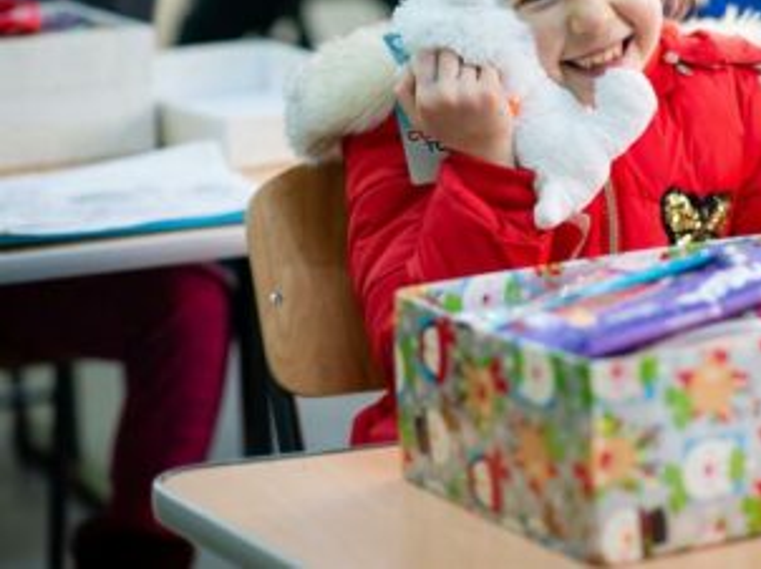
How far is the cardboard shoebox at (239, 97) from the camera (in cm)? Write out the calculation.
Edges: (157, 55), (305, 55)
Real size: about 17.7 cm
Size in the image = 305 - 157 = 148 px
Focal length: about 3380 px
Distance = focal length * real size / size in the image = 3380 * 17.7 / 148 = 404.2 cm
